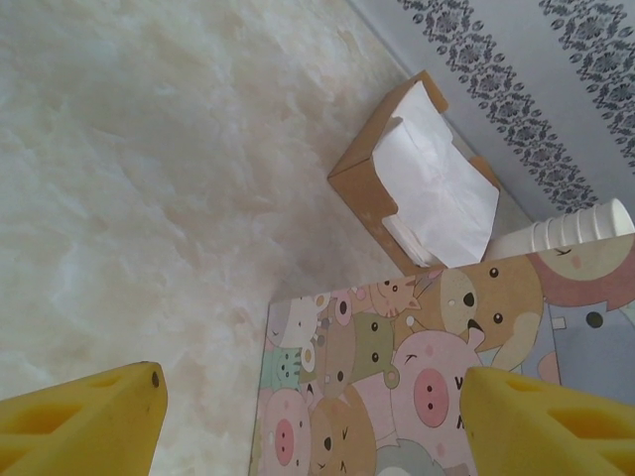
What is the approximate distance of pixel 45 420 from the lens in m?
0.07

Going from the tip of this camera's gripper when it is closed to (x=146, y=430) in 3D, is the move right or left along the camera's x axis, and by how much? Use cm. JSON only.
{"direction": "left", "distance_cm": 3.7}

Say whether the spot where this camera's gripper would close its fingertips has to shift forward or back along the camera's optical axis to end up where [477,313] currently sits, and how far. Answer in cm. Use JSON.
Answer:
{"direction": "forward", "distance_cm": 9.0}

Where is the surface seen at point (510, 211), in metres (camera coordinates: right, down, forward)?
(0.369, -0.055, 0.717)

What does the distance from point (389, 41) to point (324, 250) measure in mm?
375

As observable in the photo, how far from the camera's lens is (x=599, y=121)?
0.60 m

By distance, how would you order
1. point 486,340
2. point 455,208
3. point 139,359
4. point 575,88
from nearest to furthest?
point 486,340 < point 139,359 < point 455,208 < point 575,88

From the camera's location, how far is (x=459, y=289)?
0.638 feet

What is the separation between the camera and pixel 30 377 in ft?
0.71

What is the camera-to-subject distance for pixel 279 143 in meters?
0.38

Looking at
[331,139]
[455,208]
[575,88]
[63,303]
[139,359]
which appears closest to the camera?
[63,303]

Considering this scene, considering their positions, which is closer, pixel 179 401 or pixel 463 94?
pixel 179 401

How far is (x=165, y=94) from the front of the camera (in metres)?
0.31

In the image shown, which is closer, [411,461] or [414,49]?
[411,461]

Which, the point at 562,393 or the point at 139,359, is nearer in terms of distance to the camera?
the point at 562,393

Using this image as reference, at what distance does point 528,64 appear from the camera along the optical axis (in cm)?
55.7

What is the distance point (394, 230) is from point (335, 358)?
19.8 centimetres

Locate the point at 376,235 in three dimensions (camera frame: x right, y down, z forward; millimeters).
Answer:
(73, -6, 433)

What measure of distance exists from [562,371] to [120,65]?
13.26 inches

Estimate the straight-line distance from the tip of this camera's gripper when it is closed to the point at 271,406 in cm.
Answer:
21.5

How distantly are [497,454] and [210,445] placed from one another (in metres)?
0.24

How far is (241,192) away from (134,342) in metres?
0.15

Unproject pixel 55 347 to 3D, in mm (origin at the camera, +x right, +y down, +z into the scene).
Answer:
(-151, 63, 228)

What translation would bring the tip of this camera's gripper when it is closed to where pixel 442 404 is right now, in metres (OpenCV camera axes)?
(0.061, 0.043, 0.089)

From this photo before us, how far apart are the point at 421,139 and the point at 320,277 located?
21.7cm

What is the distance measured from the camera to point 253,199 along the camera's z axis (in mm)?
346

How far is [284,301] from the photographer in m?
0.31
